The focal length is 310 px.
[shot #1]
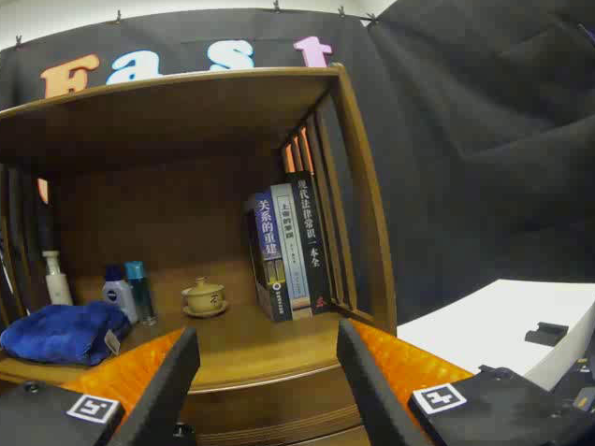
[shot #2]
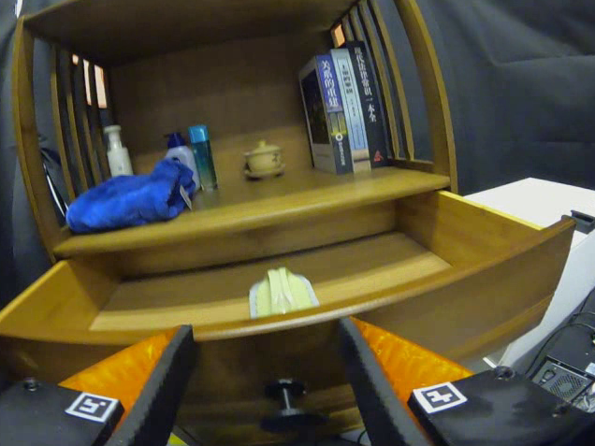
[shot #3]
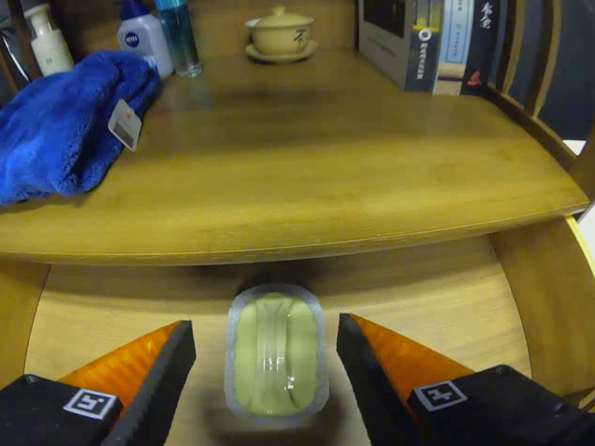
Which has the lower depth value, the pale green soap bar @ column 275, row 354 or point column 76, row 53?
the pale green soap bar @ column 275, row 354

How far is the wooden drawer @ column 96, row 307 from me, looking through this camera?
0.252m

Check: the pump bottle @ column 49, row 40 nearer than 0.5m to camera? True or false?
true

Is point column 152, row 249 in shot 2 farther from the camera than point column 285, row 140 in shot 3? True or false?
true

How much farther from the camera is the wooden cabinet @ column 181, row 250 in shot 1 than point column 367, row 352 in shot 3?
0.523m

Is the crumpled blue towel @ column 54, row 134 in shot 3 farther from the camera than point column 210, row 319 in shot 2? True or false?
false

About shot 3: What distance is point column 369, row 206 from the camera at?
0.170m

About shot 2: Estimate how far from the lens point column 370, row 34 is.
0.448m

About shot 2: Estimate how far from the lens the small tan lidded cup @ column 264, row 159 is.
0.607m

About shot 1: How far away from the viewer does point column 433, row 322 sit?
0.677m

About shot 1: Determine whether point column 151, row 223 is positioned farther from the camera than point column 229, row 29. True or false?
false

